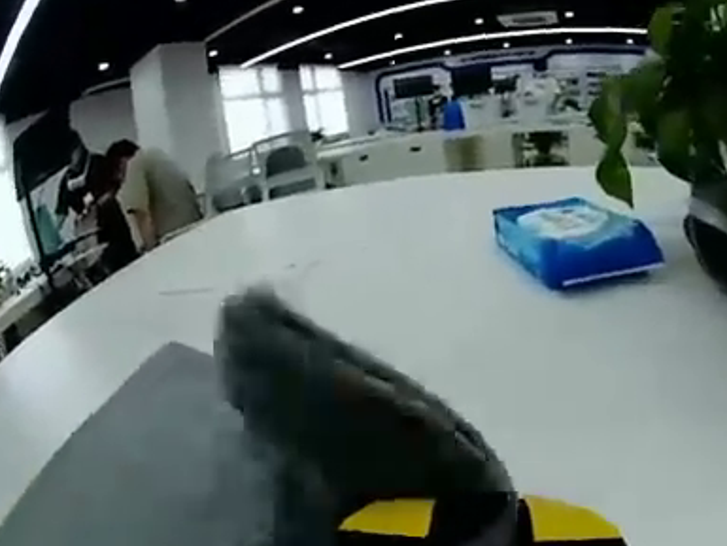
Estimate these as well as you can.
Operator: What is the direct line distance between the grey towel at [348, 422] and the blue packet at [576, 242], in millimetres? Digits only.
Robot: 257
Operator: What's the depth of the grey towel at [348, 422] in this frame, in millimetres? Digits only.
Robot: 100
Operator: For the spot at pixel [395, 152] and the blue packet at [576, 242], how much farther from the camera is the first, in millimetres? Digits only.
Robot: 2352
Operator: Depth check: which is nearer the camera, the spot at pixel [371, 150] or the spot at pixel [397, 524]?
Robot: spot at pixel [397, 524]
Operator: What distance is the spot at pixel [688, 53] from the camera at, in millimetres? Digits only.
Robot: 191
